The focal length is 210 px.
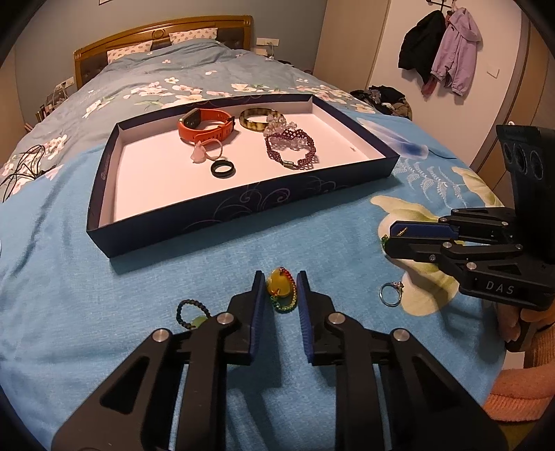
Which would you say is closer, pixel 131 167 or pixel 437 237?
pixel 437 237

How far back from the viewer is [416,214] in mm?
191

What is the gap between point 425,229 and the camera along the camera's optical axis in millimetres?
142

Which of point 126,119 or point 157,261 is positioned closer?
point 157,261

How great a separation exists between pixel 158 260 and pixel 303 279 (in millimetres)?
96

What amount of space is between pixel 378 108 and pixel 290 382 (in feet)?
5.576

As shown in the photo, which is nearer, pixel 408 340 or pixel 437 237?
pixel 408 340

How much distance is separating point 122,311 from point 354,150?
293 mm

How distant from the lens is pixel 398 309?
12.6 cm

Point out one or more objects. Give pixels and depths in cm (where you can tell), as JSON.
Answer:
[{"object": "black ring", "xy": [223, 169]}, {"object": "pink charm ring", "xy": [205, 150]}, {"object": "blue floral bedspread", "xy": [103, 295], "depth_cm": 10.1}, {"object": "dark beaded bracelet", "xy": [188, 313]}, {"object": "silver ring", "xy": [390, 293]}, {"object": "purple beaded bracelet", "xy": [291, 147]}]

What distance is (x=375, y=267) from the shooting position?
147mm

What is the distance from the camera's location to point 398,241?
0.142 meters

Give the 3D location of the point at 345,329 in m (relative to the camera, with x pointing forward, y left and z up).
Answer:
(0.071, -0.025, -0.040)

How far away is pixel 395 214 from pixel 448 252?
8.7cm

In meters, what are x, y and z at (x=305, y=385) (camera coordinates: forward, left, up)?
(0.091, -0.014, -0.088)

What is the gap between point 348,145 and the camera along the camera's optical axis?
262 millimetres

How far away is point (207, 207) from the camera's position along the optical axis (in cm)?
13.5

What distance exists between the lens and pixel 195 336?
6.7cm
